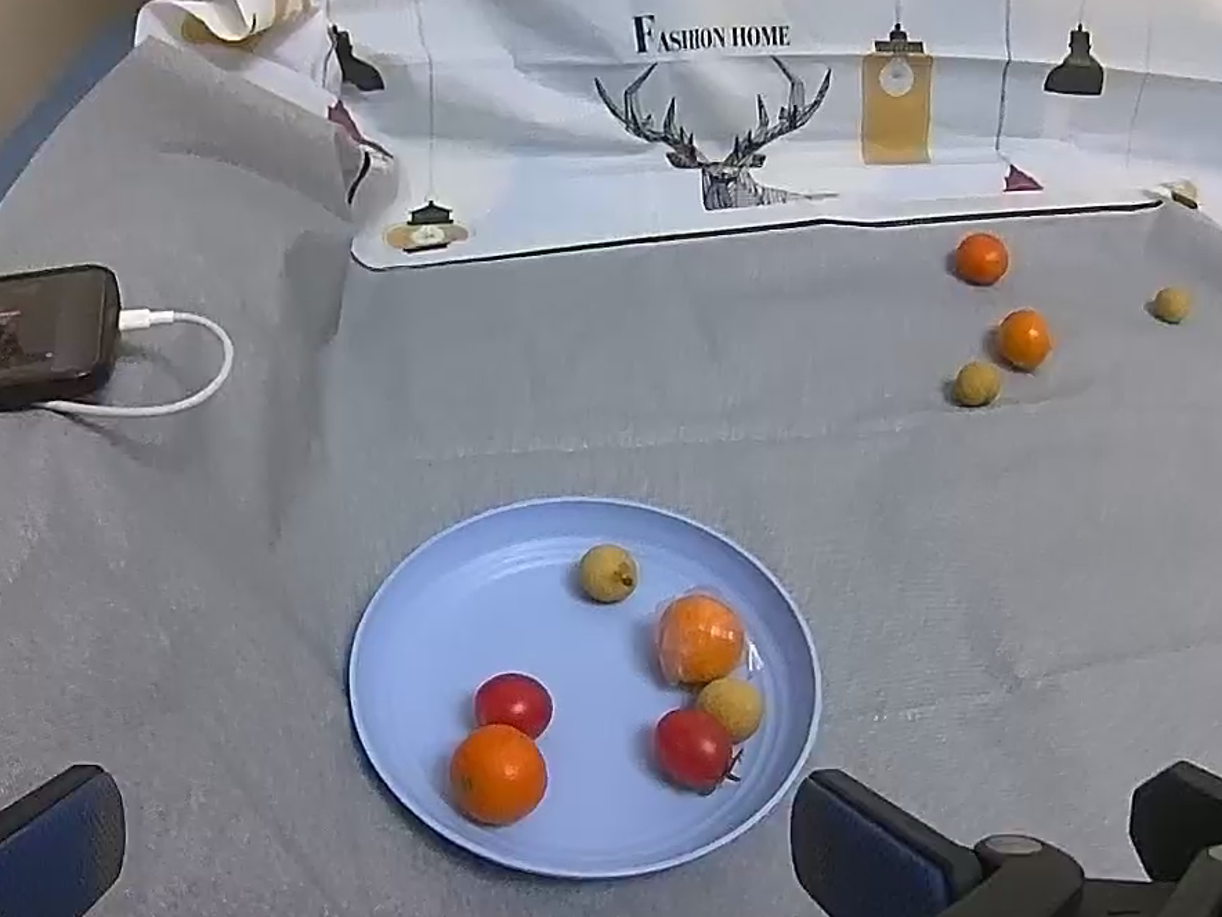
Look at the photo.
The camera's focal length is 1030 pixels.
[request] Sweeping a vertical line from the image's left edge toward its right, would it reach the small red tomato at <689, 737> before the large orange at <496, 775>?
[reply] no
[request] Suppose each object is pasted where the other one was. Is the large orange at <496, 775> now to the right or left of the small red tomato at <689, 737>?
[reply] right
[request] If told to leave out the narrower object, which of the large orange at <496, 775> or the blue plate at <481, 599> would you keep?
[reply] the blue plate
